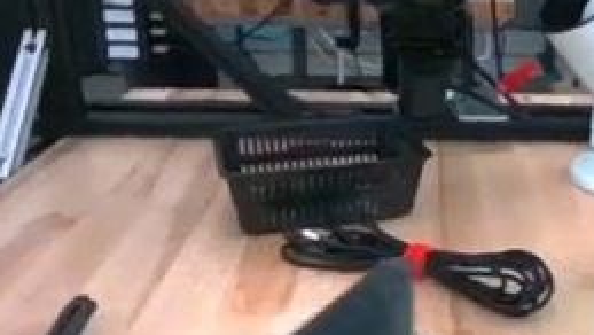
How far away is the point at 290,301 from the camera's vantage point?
475 mm

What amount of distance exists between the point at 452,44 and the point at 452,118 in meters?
0.076

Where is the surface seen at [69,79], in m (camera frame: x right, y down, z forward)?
(-0.213, -0.085, 0.786)

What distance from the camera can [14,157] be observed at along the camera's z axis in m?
0.718

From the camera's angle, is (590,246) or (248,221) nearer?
(590,246)

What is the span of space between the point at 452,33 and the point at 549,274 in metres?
0.325

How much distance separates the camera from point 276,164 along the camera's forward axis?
642mm

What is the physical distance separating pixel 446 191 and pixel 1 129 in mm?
398

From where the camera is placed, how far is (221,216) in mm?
601

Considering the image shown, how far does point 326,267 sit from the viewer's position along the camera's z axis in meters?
0.510

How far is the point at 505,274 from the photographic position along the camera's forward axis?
0.441m

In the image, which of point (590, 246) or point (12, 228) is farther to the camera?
point (12, 228)

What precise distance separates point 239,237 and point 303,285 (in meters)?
0.091

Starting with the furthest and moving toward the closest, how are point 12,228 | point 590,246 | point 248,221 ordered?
point 12,228
point 248,221
point 590,246

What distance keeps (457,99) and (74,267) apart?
41.1 centimetres

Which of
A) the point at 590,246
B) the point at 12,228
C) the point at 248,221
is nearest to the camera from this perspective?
the point at 590,246

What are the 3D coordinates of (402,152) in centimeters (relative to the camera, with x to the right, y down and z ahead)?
(8.8, -1.2, 61.5)

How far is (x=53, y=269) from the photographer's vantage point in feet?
1.754

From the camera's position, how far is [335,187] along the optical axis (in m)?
0.570

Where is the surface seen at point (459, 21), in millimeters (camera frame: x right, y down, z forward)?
(153, -137, 691)

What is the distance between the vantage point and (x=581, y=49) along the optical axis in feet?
1.864

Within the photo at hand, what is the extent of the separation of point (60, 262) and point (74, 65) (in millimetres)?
297
